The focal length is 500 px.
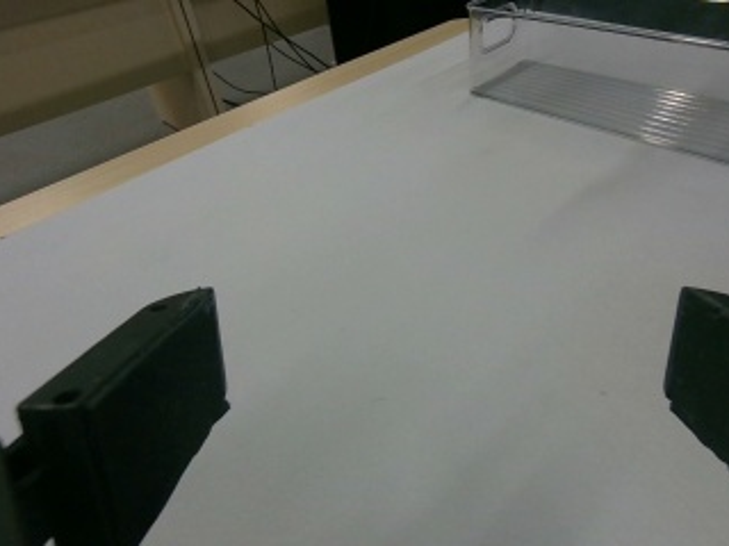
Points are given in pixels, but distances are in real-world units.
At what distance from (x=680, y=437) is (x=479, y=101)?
0.337m

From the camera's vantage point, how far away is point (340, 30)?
5.094ft

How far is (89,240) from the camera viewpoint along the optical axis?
33.4cm

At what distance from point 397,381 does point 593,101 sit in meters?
0.300

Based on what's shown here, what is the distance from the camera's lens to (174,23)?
1563 mm

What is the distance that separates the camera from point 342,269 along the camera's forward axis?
0.285 meters

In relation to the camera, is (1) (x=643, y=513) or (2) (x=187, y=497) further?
(2) (x=187, y=497)

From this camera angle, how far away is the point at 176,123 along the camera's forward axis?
210.6 cm

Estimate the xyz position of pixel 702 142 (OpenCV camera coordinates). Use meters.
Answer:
(0.241, -0.094, 0.331)

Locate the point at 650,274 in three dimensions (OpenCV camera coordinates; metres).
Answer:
(0.154, 0.001, 0.253)

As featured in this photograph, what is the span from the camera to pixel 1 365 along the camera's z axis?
0.256 meters

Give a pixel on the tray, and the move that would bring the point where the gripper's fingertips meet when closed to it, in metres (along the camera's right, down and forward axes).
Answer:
(652, 108), offset (0.200, -0.133, 0.245)

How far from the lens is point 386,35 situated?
157.6 cm

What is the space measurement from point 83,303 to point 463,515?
232 mm

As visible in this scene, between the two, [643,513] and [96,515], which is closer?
[96,515]

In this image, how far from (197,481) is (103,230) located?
209 millimetres

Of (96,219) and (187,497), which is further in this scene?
(96,219)

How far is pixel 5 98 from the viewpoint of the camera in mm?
1384
